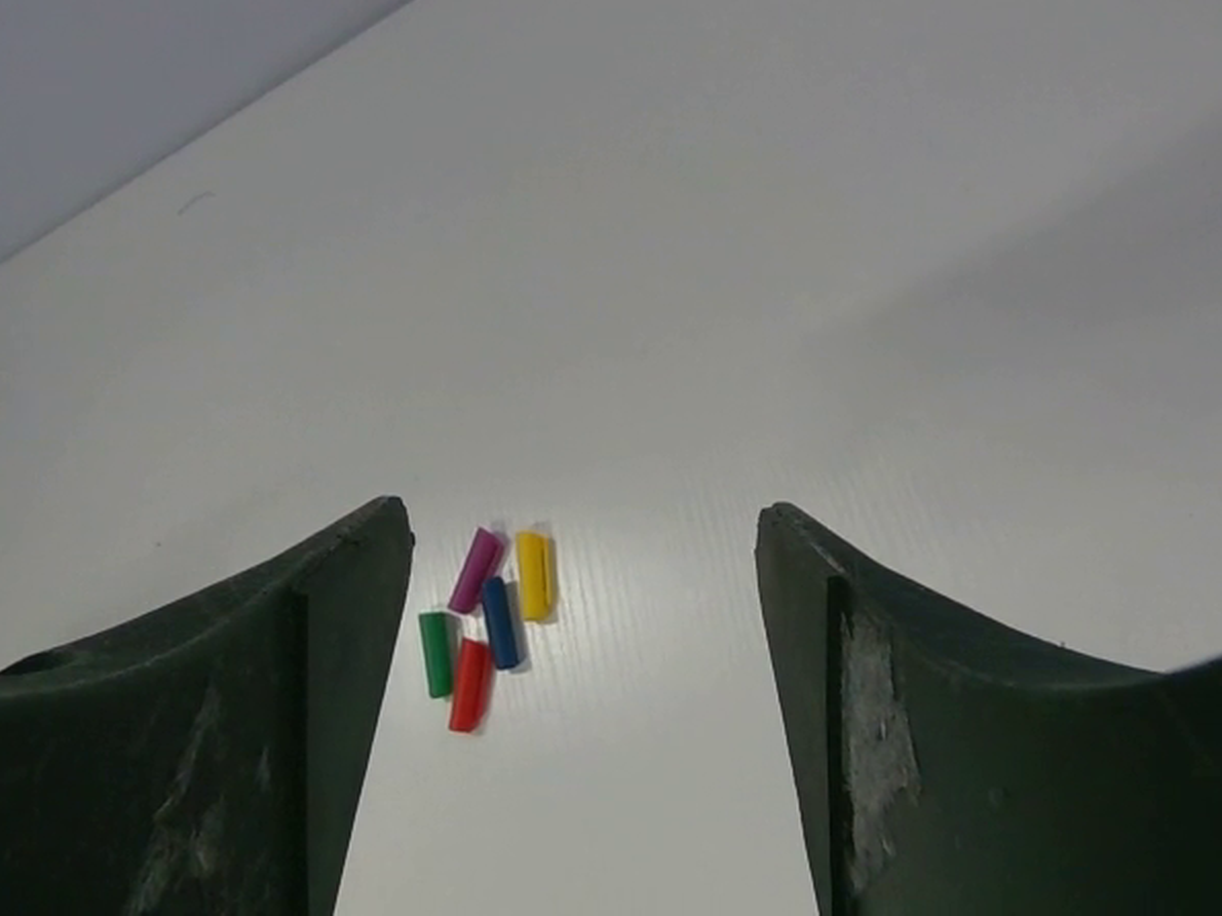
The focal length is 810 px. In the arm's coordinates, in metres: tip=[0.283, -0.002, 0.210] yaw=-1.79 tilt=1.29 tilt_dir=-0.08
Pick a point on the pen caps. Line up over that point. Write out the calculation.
Pen caps: at (502, 627)
Spot straight below the gripper: (826, 629)
Offset right in the image ~ -0.147 m
Offset up in the image ~ 0.007 m
Image right, in the arm's axes = (cos(yaw), sin(yaw)) = (cos(-1.79), sin(-1.79)) = (-0.217, -0.976)
Image up, in the arm's axes = (-sin(yaw), cos(yaw)) = (0.976, -0.217)
Move = offset right * image right + offset up * image up = -0.147 * (-0.217, -0.976) + 0.007 * (0.976, -0.217) = (0.039, 0.142) m
New position = tip + move = (0.283, -0.002) + (0.039, 0.142) = (0.322, 0.140) m
Length of the move = sqrt(0.039**2 + 0.142**2) = 0.147 m
Lined up to begin with (within 0.02 m)? 0.147 >= 0.02, so no
